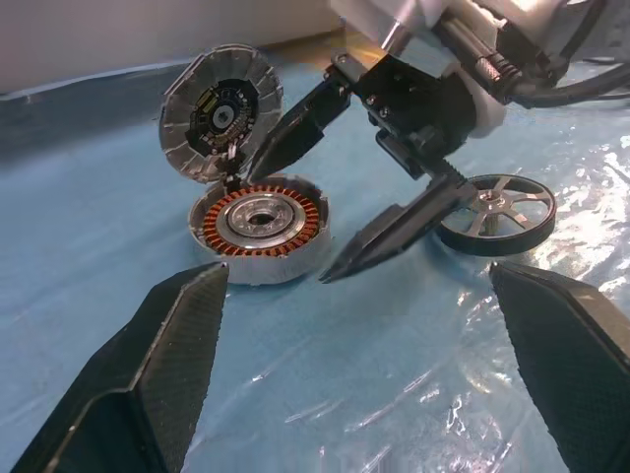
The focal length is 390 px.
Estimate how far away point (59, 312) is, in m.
0.229
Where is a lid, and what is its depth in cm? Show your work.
Location: (223, 101)
Edge pixels: (181, 172), (256, 51)
Size in the image = √((256 - 181)² + (172 - 51)²) = 142 px
Physical size ≈ 9.1 cm
Distance = focal length × physical size / size in the image = 390 × 9.1 / 142 = 25.0 cm
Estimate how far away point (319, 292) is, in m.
0.237
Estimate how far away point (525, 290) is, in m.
0.085
